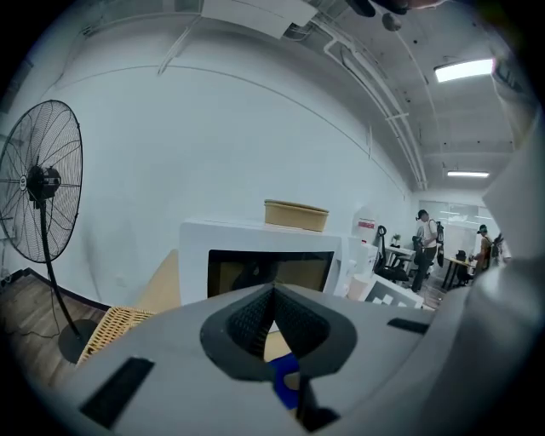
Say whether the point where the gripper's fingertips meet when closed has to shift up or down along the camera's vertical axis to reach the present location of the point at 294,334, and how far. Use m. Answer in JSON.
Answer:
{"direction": "down", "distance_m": 0.030}

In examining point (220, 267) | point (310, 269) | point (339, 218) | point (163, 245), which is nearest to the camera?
point (220, 267)

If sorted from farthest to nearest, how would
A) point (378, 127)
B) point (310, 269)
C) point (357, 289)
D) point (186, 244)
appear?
point (378, 127) → point (357, 289) → point (310, 269) → point (186, 244)

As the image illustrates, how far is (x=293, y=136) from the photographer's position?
107.2 centimetres

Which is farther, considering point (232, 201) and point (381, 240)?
point (381, 240)

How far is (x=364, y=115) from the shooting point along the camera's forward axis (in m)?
1.619

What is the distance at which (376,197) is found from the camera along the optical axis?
5.938 ft

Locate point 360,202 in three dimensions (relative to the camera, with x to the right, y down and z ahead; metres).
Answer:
(1.217, -0.229, 1.582)

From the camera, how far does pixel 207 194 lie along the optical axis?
2.710 feet

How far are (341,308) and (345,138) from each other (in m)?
1.942

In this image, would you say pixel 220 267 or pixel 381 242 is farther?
pixel 381 242

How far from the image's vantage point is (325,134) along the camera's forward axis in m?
1.239

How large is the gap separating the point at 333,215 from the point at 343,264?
1.181 metres

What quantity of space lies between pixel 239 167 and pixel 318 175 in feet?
2.518

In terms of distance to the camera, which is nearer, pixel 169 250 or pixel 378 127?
pixel 169 250

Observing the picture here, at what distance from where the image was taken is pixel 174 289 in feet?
1.045

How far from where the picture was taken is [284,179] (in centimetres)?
106.5

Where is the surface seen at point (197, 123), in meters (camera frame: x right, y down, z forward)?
(-0.556, -0.698, 0.740)

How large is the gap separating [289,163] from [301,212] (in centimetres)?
91.3

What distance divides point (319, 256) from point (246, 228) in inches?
6.92

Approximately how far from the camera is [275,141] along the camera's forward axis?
1.006m

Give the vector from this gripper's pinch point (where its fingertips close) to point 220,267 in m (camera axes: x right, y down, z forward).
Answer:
(-0.089, 0.022, 0.073)

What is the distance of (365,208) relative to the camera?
147.2 centimetres

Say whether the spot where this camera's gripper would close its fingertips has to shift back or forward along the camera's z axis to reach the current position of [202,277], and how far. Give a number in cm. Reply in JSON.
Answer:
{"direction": "forward", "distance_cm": 6.2}

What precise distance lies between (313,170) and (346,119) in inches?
44.47

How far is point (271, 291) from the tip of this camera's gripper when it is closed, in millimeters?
17

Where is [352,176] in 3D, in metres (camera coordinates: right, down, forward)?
(1.037, -0.546, 1.472)
